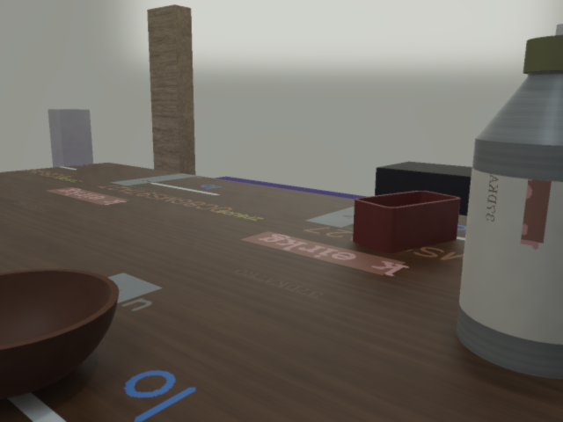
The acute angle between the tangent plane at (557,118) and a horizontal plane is 55°.
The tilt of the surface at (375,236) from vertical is 0°.
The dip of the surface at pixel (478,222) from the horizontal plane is 90°.
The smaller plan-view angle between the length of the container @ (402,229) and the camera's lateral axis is 33°.
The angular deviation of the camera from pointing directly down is 78°.
